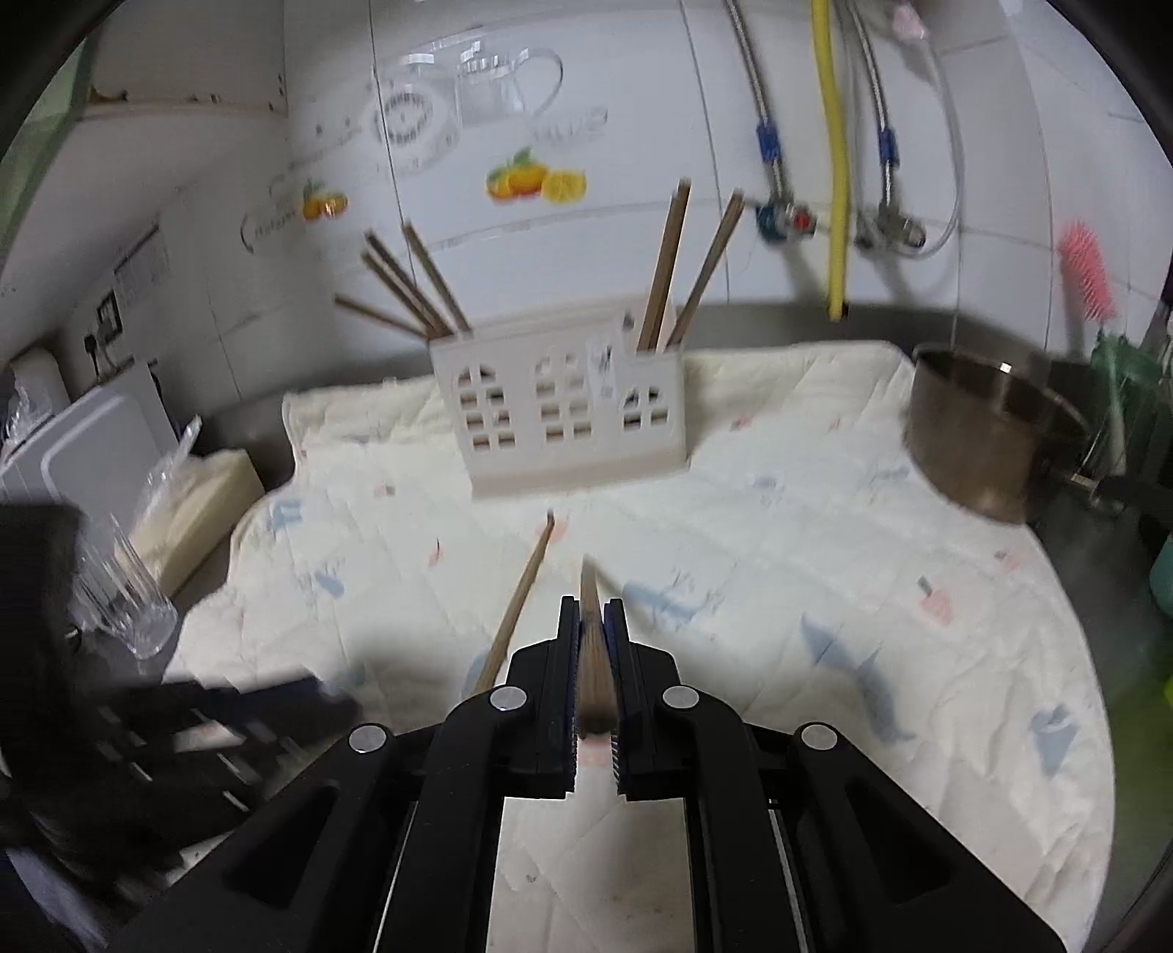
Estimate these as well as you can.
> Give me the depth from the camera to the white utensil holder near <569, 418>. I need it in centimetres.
34.7 centimetres
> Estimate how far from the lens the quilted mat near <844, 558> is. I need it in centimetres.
26.0 centimetres
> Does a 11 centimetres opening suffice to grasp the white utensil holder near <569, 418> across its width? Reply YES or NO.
NO
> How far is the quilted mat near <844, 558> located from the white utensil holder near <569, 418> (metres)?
0.226 metres
